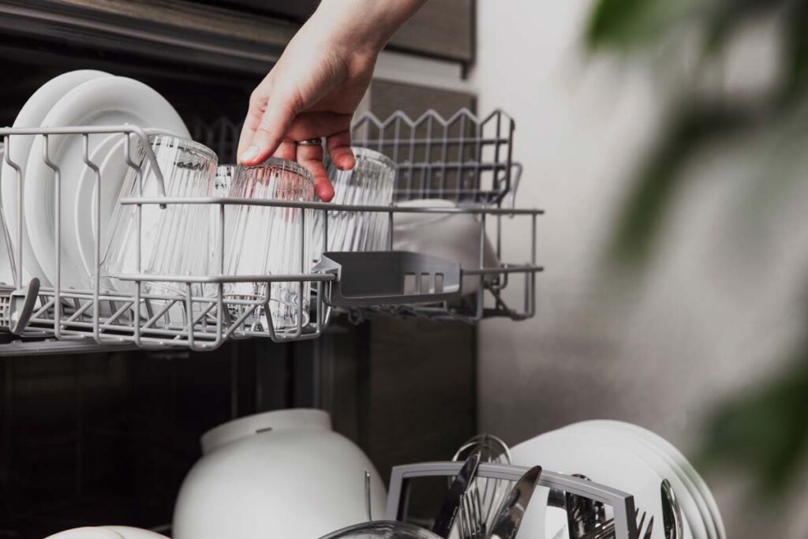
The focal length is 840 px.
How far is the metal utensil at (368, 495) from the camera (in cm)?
70.0
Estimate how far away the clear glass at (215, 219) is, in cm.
55.6
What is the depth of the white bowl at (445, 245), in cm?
76.5
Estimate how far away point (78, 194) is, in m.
0.607
